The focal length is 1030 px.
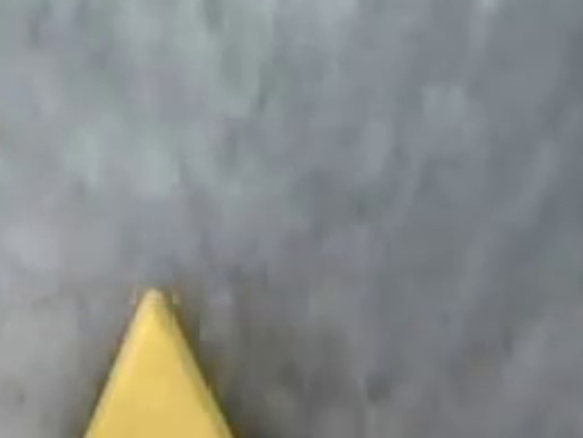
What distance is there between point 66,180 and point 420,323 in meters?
0.042

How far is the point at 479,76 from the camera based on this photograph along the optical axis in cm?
10.7

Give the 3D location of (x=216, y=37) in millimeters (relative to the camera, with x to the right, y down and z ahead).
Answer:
(-7, -18, 102)

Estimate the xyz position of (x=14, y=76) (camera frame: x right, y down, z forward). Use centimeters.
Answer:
(-2.7, -1.4, 10.2)

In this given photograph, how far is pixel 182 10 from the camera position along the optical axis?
0.101m

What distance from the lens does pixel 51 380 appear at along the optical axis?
0.380 ft

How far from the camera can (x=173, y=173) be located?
0.352ft

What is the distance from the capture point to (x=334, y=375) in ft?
0.390

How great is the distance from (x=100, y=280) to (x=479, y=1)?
0.154ft

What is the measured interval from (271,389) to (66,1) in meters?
0.049

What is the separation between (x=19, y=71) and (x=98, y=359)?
0.111 ft

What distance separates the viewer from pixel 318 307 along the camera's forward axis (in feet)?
0.377

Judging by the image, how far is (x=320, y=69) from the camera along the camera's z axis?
105 millimetres

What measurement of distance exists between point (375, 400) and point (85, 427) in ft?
0.112

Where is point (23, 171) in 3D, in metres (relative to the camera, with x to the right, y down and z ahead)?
(-0.028, -0.005, 0.106)

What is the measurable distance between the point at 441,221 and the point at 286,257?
0.64 inches

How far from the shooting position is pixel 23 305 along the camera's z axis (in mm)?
112

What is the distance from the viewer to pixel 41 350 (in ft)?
0.375
